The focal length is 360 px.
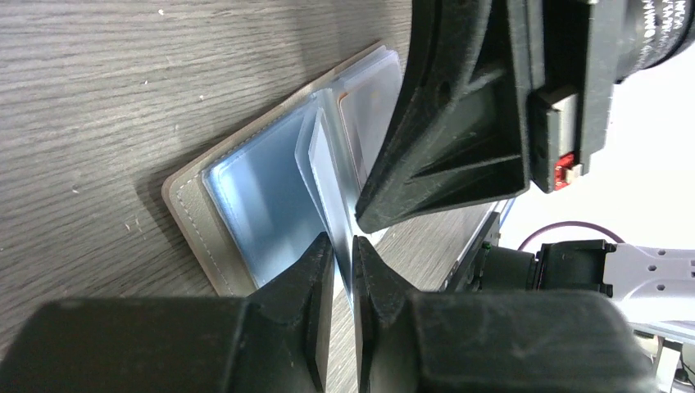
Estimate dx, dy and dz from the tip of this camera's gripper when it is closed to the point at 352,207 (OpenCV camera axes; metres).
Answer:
(0.005, -0.013, 0.032)

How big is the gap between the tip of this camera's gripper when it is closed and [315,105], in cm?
6.0

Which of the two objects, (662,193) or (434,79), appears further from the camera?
(662,193)

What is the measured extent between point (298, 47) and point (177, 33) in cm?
5.5

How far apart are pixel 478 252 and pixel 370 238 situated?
26.9 centimetres

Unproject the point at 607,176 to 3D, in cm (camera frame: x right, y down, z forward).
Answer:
(44.4, -3.8, 59.8)

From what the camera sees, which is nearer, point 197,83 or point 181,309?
point 181,309

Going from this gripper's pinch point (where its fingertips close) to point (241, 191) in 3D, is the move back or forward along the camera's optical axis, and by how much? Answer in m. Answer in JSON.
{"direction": "back", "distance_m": 0.028}

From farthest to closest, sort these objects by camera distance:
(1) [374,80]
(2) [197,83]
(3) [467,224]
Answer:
(3) [467,224] > (1) [374,80] > (2) [197,83]

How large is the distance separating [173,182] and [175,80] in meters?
0.03

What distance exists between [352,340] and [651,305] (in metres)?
0.28

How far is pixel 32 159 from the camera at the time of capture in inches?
3.26

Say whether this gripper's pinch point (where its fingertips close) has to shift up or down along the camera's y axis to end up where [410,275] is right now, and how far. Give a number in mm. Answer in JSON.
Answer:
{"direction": "down", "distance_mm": 44}

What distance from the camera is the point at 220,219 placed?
0.397 feet

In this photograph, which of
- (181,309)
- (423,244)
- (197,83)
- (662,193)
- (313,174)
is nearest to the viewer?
(181,309)

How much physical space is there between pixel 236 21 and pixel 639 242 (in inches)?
29.62

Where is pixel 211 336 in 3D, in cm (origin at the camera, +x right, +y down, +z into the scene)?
(-1.2, 1.3, 3.2)

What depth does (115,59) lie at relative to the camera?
94 millimetres

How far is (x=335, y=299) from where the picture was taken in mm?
200

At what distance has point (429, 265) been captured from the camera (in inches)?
12.64

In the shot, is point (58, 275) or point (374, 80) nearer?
point (58, 275)

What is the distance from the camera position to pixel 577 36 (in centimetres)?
10.9

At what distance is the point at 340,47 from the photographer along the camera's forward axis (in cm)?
17.4

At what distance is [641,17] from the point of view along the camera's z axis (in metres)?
0.11

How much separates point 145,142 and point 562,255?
409mm

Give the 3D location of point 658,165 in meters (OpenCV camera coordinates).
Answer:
(0.492, -0.052, 0.553)

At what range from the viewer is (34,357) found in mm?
31
